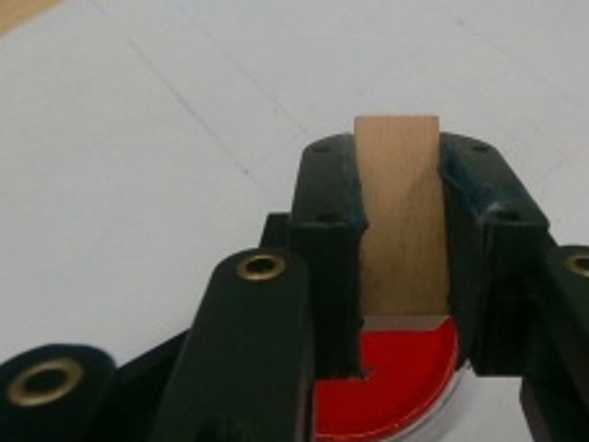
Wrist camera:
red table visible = false
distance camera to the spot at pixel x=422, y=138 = 10.8 centimetres
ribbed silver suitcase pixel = not visible
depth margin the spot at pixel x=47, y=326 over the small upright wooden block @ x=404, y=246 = 11.9 centimetres
